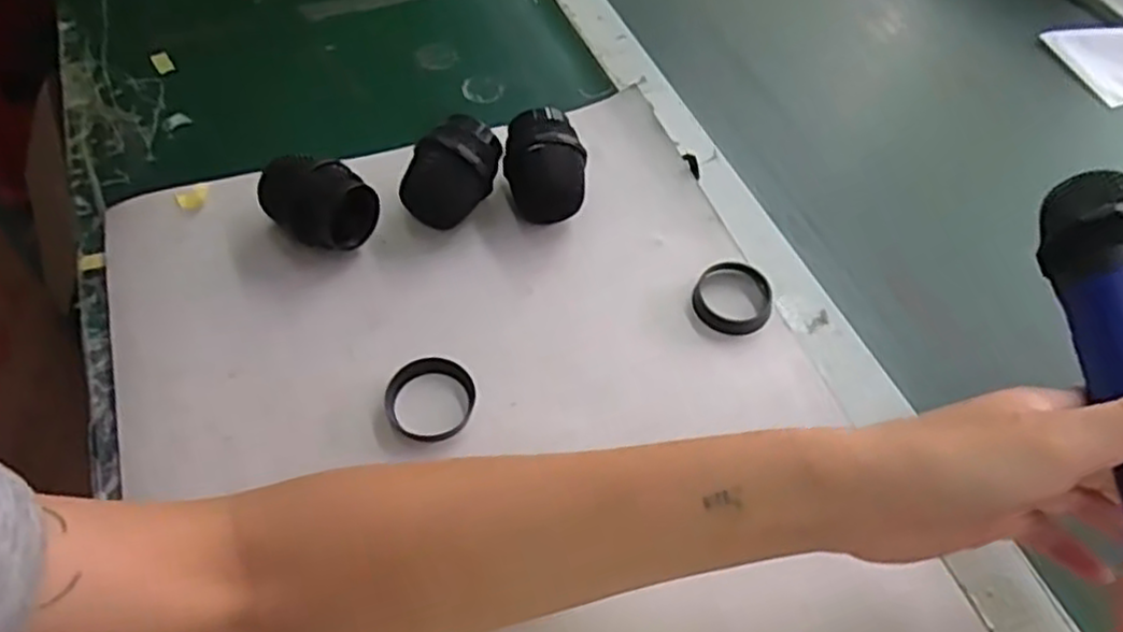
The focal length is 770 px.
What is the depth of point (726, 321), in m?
0.425
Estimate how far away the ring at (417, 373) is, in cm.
38.6
